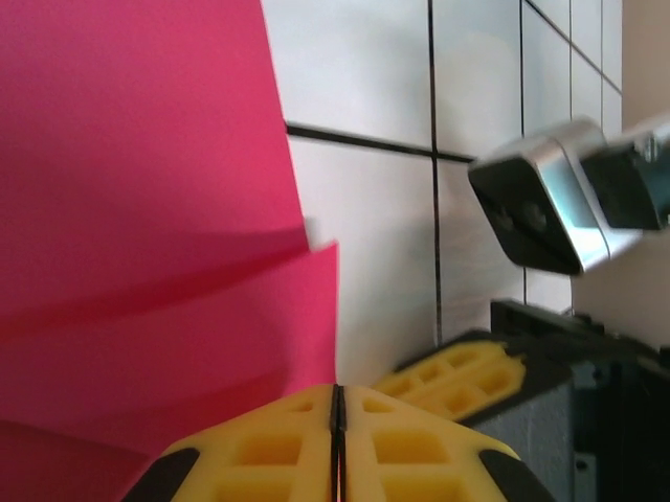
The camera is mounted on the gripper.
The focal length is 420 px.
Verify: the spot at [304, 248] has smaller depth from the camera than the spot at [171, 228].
no
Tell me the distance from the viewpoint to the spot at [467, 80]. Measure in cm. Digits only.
19.1
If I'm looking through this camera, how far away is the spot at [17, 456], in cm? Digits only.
7.3
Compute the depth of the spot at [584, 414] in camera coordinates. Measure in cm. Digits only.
11.6
